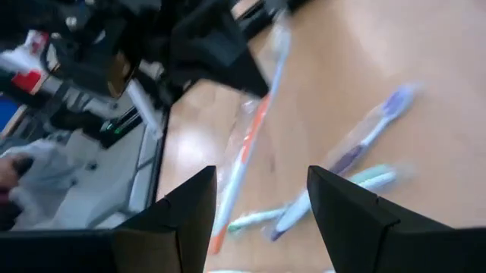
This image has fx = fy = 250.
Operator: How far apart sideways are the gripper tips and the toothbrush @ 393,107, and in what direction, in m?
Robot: 0.128 right
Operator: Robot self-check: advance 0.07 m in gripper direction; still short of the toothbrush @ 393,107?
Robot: Yes
